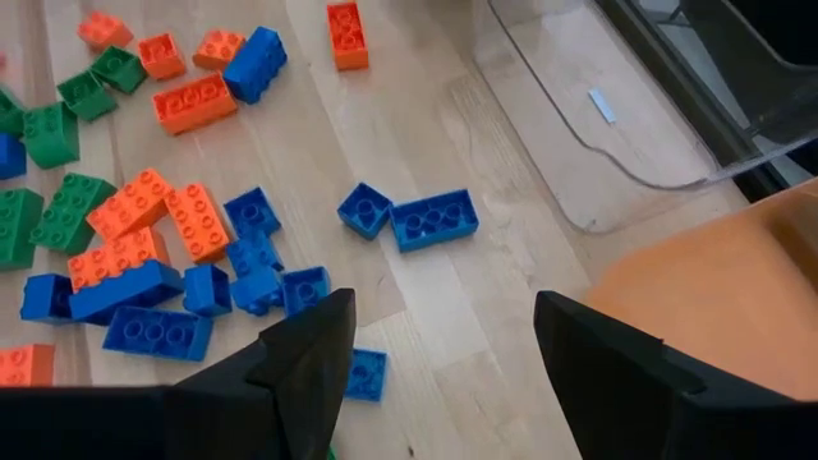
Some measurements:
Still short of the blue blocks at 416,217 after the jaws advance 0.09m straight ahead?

Yes

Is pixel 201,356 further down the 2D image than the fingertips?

Yes

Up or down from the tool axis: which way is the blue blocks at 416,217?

Down

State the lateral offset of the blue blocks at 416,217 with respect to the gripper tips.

0.008m to the left

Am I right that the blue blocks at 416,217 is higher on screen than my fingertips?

Yes

